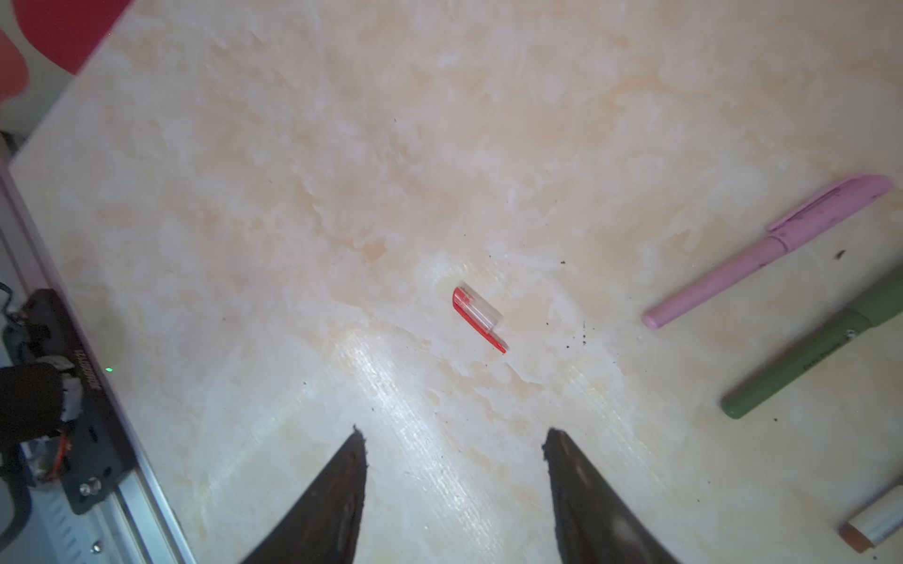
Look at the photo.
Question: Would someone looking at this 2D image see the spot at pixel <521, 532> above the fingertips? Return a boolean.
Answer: False.

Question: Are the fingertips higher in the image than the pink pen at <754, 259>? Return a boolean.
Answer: False.

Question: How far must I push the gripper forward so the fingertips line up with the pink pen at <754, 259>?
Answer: Roughly 9.9 centimetres.

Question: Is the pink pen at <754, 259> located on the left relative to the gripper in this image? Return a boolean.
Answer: False

